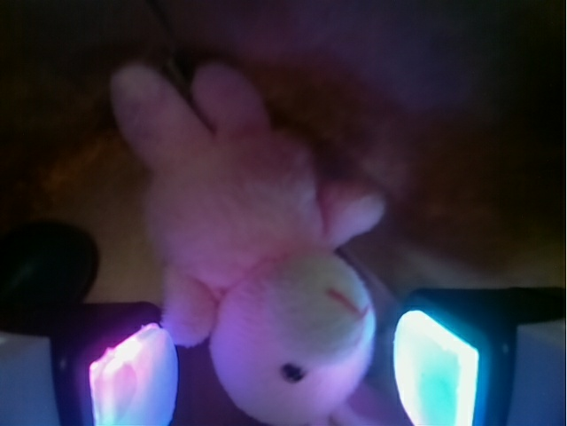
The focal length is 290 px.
How far into the scene is pixel (x=476, y=163), counting from the camera in mm? Leave out the unit.
93
Distance of pixel (x=550, y=216) from the lens in mm? Leave out the unit.
90
How far away from the viewer does pixel (x=431, y=121) sit in mm? Leave out the unit.
92
Please report the distance between the lens and pixel (x=547, y=160). Give it in mm. Leave out the unit.
91
How far does the camera sit from pixel (x=511, y=84) in mm? Leave out the unit.
89
Checking: how far is pixel (x=511, y=84) from pixel (x=476, y=163) in mm? Leave out the unit.
30
Give me the range from the camera to pixel (x=337, y=79). Give it in mm. Leave out the unit.
89
